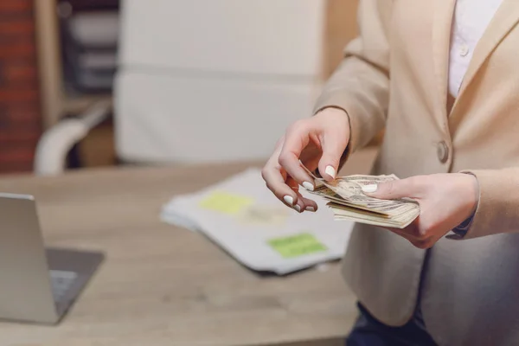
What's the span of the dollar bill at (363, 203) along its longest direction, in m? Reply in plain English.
The maximum extent of the dollar bill at (363, 203) is roughly 0.14 meters.

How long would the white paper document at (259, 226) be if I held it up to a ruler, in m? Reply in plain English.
The estimate for the length of the white paper document at (259, 226) is 0.31 meters.

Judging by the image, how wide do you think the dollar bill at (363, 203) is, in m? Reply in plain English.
The dollar bill at (363, 203) has a width of 0.05 meters.

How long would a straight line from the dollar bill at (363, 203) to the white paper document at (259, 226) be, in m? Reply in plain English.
A string stretched from the dollar bill at (363, 203) to the white paper document at (259, 226) would measure 0.60 meters.

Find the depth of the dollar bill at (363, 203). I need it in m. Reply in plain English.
The dollar bill at (363, 203) lies at roughly 1.20 meters from the camera.

